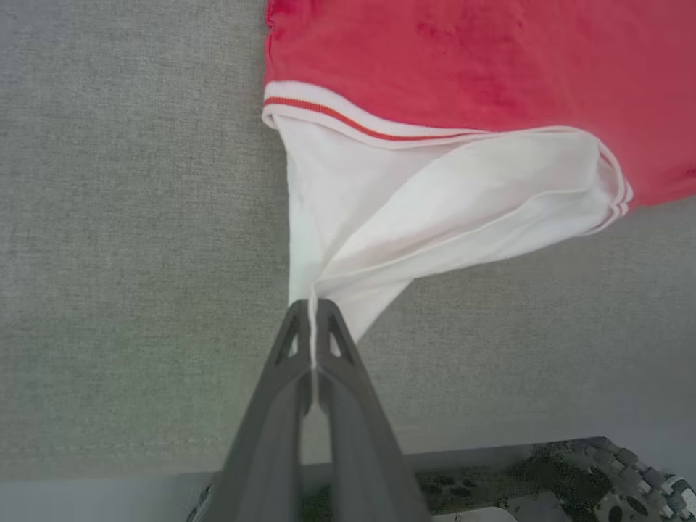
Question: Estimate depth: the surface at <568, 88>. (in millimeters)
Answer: That's 193mm.

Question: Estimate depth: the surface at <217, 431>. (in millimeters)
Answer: That's 158mm.

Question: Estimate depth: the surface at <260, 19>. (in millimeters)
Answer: That's 163mm.

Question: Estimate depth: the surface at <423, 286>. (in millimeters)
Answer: That's 173mm.

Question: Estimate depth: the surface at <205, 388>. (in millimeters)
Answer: That's 155mm.

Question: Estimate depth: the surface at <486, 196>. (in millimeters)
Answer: That's 168mm.

